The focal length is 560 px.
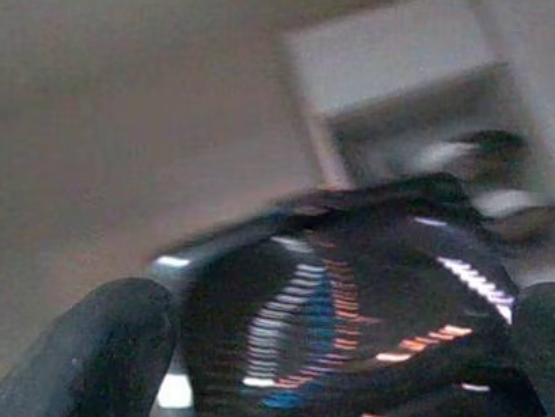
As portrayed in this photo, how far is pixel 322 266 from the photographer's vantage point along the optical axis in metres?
0.718

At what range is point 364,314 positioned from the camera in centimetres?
66.9

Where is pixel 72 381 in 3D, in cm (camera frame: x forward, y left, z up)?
(6.5, 2.4, -2.0)

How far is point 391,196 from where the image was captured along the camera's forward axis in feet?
2.599

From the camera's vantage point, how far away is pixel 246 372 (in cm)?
64.9

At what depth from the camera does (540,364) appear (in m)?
0.090

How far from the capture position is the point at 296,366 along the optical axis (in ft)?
2.117

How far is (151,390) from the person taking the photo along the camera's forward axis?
9.6 centimetres

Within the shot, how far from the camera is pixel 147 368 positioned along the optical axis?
0.089 metres

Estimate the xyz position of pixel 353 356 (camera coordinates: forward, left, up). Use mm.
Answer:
(644, -90, -178)

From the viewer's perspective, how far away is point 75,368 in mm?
67

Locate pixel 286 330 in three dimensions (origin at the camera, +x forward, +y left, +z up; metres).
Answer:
(0.670, -0.011, -0.152)

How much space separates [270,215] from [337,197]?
98mm

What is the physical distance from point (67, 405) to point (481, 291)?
65.6 centimetres

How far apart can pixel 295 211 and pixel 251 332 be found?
7.42 inches
